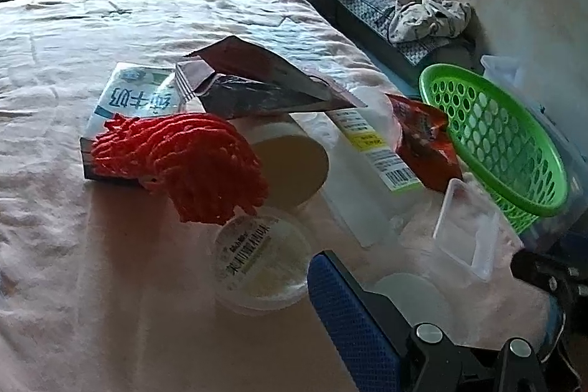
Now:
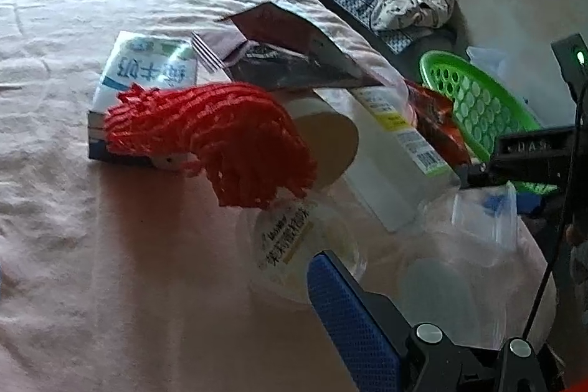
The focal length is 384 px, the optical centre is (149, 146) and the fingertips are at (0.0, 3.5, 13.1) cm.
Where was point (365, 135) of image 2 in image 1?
[341, 154]
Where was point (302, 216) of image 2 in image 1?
[261, 231]
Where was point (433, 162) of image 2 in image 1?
[403, 180]
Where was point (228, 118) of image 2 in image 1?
[185, 146]
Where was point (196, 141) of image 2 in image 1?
[158, 166]
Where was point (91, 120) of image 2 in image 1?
[83, 145]
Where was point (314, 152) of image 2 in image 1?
[266, 174]
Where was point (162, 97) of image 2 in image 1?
[138, 126]
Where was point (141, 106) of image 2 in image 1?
[121, 134]
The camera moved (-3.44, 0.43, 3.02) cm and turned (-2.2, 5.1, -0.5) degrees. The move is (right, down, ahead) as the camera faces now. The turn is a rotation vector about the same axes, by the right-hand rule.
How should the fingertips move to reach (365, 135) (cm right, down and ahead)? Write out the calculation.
Match in image 1: (341, 154)
Lens distortion: too large to triangulate
Depth by eye ≈ 23.9 cm
Right of the camera ≈ 15.1 cm
Down from the camera ≈ -0.8 cm
From the fingertips = (right, down, depth) - fingertips = (15.1, -0.8, 23.9) - (0.0, 3.5, 13.1) = (15.1, -4.3, 10.8) cm
Is that point where the fingertips would close? no
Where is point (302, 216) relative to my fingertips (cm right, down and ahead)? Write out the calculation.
Match in image 1: (261, 231)
Lens distortion: small
Without the rotation = (261, 231) rotated by (2.2, -5.1, 0.5) degrees = (223, 215)
Shift in x = 223 - 302 = -79 px
Pixels from centre = 223 - 149 = 74 px
Depth = (focal length × move right - pixels from centre × move ahead) / shift = (384 × (-3.44) - 74 × 3.02) / (-79) = (-1320.96 - 223.48) / (-79) = -1544.44 / (-79) = 19.5 cm
Right of the camera ≈ 8.3 cm
Down from the camera ≈ 3.8 cm
From the fingertips = (right, down, depth) - fingertips = (8.3, 3.8, 19.5) - (0.0, 3.5, 13.1) = (8.3, 0.3, 6.4) cm
Is that point where the fingertips would close? no
